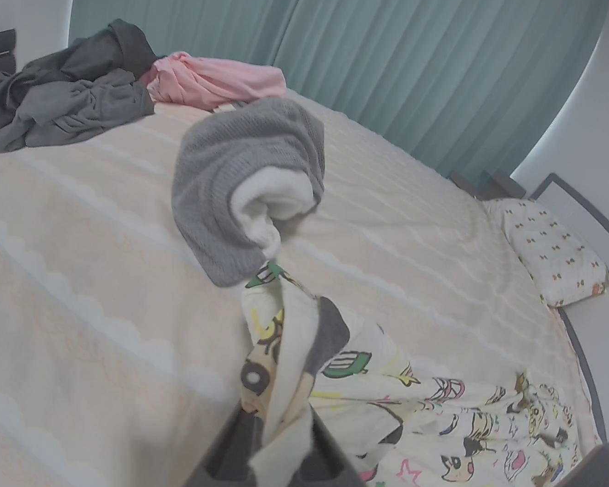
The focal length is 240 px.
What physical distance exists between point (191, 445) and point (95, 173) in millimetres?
249

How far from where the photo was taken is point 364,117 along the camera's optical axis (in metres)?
1.320

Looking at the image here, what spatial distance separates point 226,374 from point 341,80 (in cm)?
149.0

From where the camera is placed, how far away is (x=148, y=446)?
74mm

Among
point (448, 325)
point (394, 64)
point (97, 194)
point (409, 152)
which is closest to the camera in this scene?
point (97, 194)

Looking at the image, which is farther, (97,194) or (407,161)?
(407,161)

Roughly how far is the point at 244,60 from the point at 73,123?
133.9 centimetres

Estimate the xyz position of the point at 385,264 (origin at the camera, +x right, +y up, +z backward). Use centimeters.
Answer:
(9.6, -2.4, -27.9)

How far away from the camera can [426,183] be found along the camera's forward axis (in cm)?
76.9

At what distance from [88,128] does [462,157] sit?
6.060 ft

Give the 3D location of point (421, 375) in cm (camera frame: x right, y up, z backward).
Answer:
(10.6, -11.3, -18.2)

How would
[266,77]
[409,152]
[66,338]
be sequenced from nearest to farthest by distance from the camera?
1. [66,338]
2. [266,77]
3. [409,152]

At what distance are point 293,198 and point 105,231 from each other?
0.149 m

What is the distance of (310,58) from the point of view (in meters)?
1.142

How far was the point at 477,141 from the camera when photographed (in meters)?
1.328

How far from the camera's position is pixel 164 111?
1.123 ft

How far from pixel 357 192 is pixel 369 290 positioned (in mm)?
214

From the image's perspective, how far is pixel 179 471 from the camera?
73 mm

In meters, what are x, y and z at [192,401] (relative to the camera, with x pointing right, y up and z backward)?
(-0.058, -0.084, -0.101)

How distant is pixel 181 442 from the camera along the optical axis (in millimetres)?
84

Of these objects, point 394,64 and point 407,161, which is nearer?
point 407,161

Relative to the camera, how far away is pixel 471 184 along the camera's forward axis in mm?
1493

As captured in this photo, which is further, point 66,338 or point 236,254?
point 236,254
